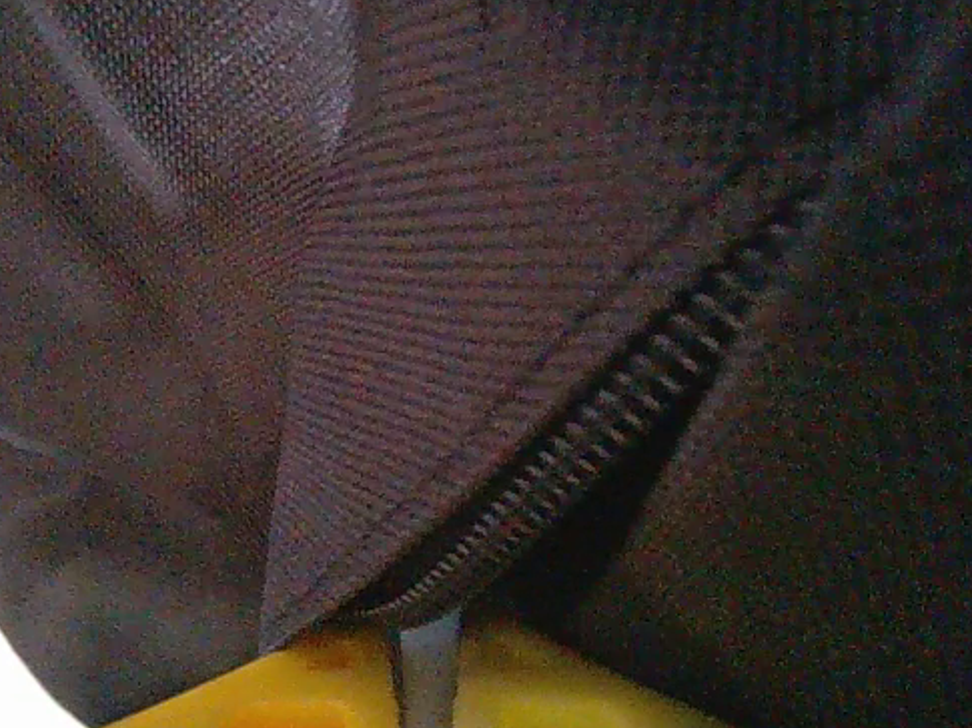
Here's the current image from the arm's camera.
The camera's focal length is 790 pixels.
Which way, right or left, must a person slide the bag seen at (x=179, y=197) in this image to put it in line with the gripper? right
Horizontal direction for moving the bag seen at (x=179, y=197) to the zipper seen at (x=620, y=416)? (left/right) right
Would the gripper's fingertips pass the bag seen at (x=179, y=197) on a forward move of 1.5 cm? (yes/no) no
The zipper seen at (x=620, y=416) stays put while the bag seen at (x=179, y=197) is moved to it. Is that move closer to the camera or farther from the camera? closer
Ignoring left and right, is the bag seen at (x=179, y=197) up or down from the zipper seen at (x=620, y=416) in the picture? up
